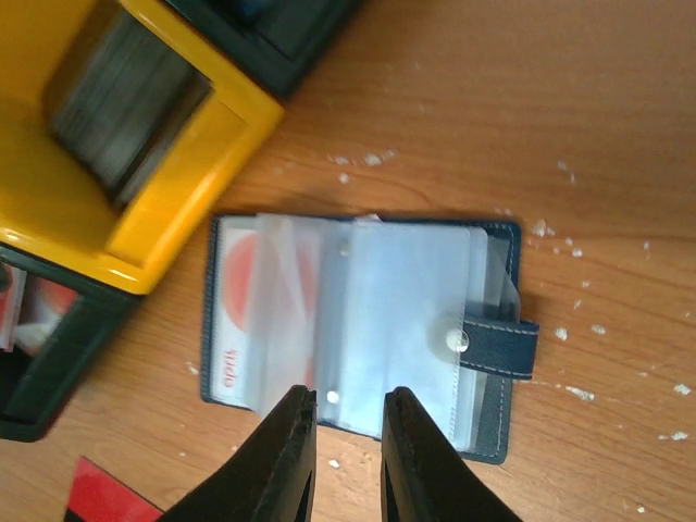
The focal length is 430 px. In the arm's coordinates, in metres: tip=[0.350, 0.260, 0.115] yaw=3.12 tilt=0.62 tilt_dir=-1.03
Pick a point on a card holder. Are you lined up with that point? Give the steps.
Card holder: pixel (356, 303)
Going straight down, the gripper lands at: (432, 342)
Error right in the image ≈ -0.035 m
Error up in the image ≈ 0.016 m
Image right, in the arm's axes = (cos(yaw), sin(yaw)) = (cos(3.12), sin(3.12)) = (-1.000, 0.022)
Image up, in the arm's axes = (-sin(yaw), cos(yaw)) = (-0.022, -1.000)
Move = error right · image right + error up · image up = -0.035 · (-1.000, 0.022) + 0.016 · (-0.022, -1.000) = (0.035, -0.017) m
Target = tip + move = (0.350, 0.260) + (0.035, -0.017) = (0.385, 0.243) m
Length of the move = √(0.035² + (-0.017)²) = 0.039 m
Lined up (within 0.02 m)? 0.039 ≥ 0.02, so no
